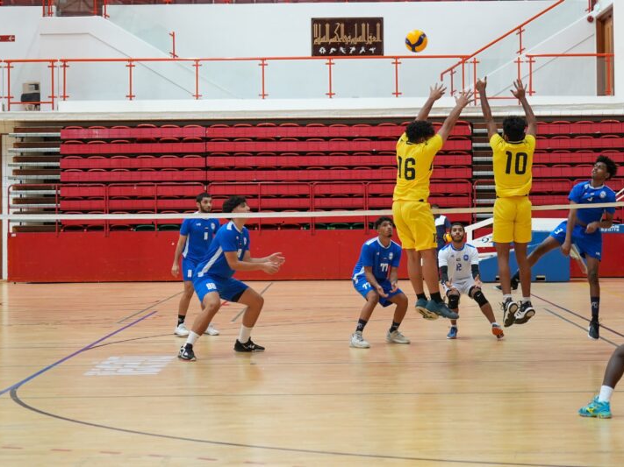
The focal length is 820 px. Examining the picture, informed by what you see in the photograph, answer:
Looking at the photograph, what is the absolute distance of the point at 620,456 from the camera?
438cm

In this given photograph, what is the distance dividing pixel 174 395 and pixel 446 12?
1708 centimetres

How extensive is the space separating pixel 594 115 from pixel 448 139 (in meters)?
3.60

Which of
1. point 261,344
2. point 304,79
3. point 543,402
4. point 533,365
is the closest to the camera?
point 543,402

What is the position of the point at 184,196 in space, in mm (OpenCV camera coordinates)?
(-3071, -890, 19795)

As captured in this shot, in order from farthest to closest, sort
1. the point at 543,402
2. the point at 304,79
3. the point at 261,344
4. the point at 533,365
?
the point at 304,79 → the point at 261,344 → the point at 533,365 → the point at 543,402

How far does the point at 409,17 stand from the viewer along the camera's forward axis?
69.7 ft

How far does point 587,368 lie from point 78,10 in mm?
16970

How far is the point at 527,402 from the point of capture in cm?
583

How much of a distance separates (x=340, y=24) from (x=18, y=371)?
50.7 feet

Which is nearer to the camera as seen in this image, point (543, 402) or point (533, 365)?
point (543, 402)

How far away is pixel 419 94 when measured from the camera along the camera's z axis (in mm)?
19452

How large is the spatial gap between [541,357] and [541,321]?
3121 mm

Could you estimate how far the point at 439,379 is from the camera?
267 inches

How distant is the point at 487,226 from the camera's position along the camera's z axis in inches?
767

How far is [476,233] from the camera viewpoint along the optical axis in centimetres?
1969

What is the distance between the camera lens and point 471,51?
68.9ft

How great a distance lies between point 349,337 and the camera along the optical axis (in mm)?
9593

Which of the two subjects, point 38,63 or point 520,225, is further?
point 38,63

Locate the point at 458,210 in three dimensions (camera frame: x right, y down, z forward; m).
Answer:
(1.62, -0.25, 8.95)

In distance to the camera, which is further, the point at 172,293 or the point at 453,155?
the point at 453,155

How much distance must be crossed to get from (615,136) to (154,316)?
1268 centimetres

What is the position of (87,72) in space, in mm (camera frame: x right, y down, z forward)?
(-5341, -3841, 19560)
